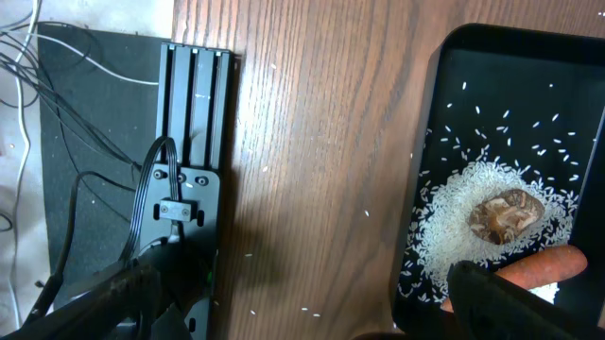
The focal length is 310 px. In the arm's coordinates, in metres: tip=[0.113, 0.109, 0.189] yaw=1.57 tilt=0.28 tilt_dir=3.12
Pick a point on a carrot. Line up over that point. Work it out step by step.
Carrot: at (558, 263)
Spot straight below the gripper: (302, 168)
Offset right in the image: about 0.234 m
Offset up in the image: about -0.080 m
Image right, in the arm's axes = (cos(yaw), sin(yaw)) = (cos(1.57), sin(1.57)) = (0.001, 1.000)
Image up, in the arm's axes = (-sin(yaw), cos(yaw)) = (-1.000, 0.001)
Move = offset right * image right + offset up * image up = 0.234 * (0.001, 1.000) + (-0.080) * (-1.000, 0.001) = (0.080, 0.234) m
Goal = tip + move = (0.113, 0.109) + (0.080, 0.234) = (0.193, 0.343) m
Distance to move = sqrt(0.080^2 + 0.234^2) = 0.247 m
Already lined up (within 0.02 m)? 0.247 >= 0.02, so no
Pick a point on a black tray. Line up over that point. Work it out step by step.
Black tray: at (532, 72)
Spot straight below the gripper: (302, 168)
Offset right in the image: about 0.204 m
Offset up in the image: about 0.092 m
Image right, in the arm's axes = (cos(yaw), sin(yaw)) = (cos(1.57), sin(1.57)) = (0.001, 1.000)
Image up, in the arm's axes = (-sin(yaw), cos(yaw)) = (-1.000, 0.001)
Move = offset right * image right + offset up * image up = 0.204 * (0.001, 1.000) + 0.092 * (-1.000, 0.001) = (-0.092, 0.204) m
Goal = tip + move = (0.113, 0.109) + (-0.092, 0.204) = (0.021, 0.313) m
Distance to move = sqrt((-0.092)^2 + 0.204^2) = 0.224 m
Already lined up (within 0.02 m)? 0.224 >= 0.02, so no
